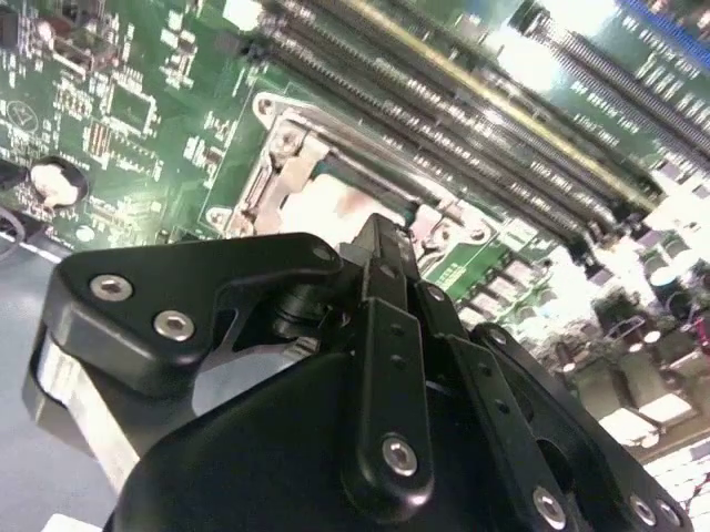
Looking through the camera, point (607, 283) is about 18.3 centimeters away.
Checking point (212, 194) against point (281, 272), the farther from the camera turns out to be point (212, 194).
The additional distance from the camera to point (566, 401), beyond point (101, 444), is 3.5 centimeters.
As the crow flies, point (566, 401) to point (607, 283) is 10.2 centimeters.
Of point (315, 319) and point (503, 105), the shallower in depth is point (315, 319).
